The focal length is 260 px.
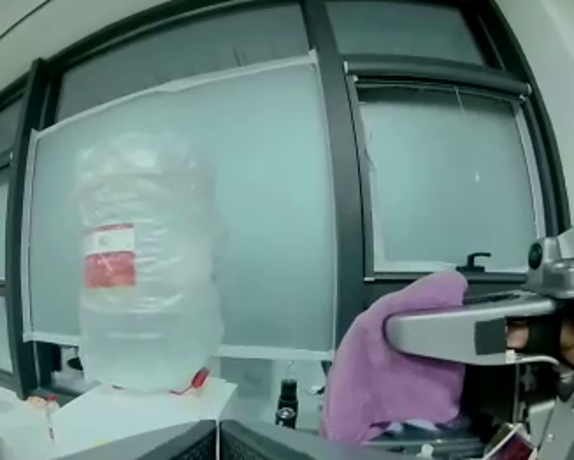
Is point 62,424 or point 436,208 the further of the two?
point 436,208

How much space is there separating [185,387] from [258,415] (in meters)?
0.81

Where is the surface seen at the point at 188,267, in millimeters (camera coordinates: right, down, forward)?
(-148, 55, 382)

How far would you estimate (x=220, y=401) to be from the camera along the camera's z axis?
42.2 cm

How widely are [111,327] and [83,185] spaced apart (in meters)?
0.23

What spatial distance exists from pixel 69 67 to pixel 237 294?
1.84 meters

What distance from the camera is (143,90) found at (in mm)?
1159

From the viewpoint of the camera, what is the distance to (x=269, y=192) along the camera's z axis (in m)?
1.02

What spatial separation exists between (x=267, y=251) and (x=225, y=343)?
389 millimetres

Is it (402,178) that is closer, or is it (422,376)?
(422,376)

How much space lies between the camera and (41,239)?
1.04 metres

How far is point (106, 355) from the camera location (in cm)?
31.3

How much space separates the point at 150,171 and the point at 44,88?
1.78 meters

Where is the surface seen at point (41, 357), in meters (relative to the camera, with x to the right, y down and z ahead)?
(-1.370, 0.670, 0.954)

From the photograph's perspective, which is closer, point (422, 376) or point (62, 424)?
point (422, 376)

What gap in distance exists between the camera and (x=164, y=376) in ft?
1.14

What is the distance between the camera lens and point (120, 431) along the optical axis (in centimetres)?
26.8

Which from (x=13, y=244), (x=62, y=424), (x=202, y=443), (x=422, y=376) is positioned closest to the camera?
(x=202, y=443)

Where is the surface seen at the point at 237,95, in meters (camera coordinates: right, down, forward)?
(-0.184, -0.580, 1.110)

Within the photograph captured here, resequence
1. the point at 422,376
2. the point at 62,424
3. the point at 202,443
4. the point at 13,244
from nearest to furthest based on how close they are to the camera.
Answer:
the point at 202,443 < the point at 422,376 < the point at 62,424 < the point at 13,244

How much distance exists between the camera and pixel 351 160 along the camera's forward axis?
3.132ft

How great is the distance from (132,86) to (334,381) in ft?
5.23

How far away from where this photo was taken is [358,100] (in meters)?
1.04
